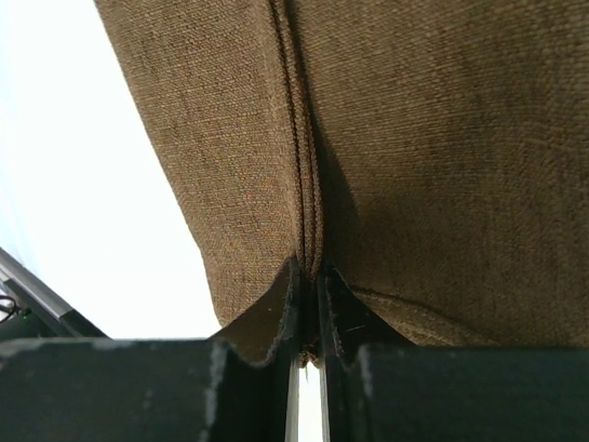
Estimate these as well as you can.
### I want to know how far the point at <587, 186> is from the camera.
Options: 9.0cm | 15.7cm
9.0cm

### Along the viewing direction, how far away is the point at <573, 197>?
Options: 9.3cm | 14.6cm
9.3cm

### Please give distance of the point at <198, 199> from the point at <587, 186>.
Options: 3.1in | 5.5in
5.5in

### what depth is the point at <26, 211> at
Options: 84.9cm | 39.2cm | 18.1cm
39.2cm

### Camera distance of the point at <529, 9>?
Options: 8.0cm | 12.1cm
8.0cm

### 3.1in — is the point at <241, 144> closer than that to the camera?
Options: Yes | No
No

